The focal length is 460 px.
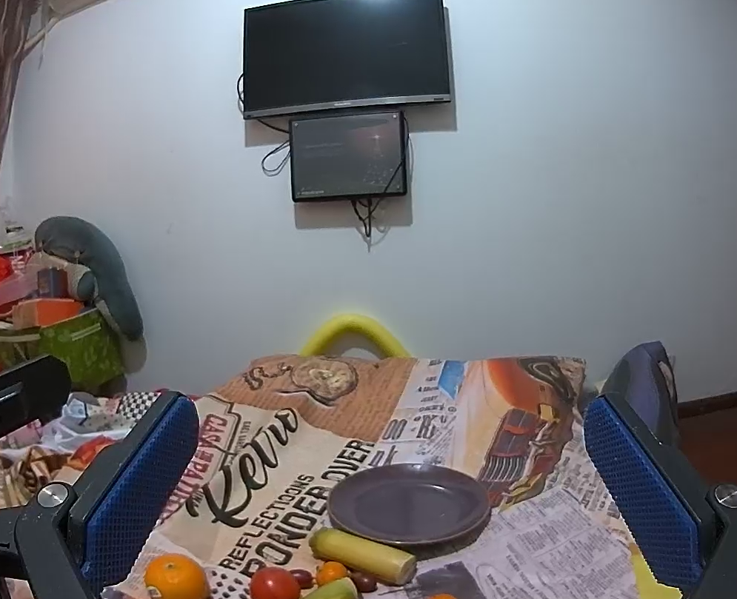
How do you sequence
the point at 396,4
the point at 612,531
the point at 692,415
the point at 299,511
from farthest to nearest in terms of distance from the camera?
the point at 692,415
the point at 396,4
the point at 299,511
the point at 612,531

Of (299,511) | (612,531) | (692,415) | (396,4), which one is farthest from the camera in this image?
(692,415)

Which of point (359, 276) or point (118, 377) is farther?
point (118, 377)

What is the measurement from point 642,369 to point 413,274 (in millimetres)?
905

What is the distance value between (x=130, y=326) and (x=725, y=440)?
2477 millimetres

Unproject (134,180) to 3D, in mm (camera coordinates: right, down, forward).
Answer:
(-974, -477, 1673)

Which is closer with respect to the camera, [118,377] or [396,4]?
[396,4]

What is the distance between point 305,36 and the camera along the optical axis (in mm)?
1425

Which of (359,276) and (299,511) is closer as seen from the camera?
(299,511)

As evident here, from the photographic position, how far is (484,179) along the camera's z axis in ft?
5.01

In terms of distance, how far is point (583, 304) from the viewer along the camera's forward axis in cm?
156.9

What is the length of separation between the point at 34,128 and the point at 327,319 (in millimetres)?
1744

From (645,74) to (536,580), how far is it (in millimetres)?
1751

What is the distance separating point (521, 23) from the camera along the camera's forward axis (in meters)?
1.39

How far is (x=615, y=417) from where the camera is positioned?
100 millimetres

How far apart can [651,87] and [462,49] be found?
2.491 feet

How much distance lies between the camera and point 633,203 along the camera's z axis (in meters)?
1.47

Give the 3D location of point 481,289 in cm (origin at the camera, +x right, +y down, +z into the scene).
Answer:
(40.4, -3.2, 160.4)

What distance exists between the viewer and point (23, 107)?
1.68 metres

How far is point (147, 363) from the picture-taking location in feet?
5.98

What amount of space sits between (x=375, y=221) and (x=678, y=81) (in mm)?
1348

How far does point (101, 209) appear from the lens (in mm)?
1712

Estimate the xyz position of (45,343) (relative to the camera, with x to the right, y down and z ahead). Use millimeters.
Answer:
(-1165, 178, 1347)
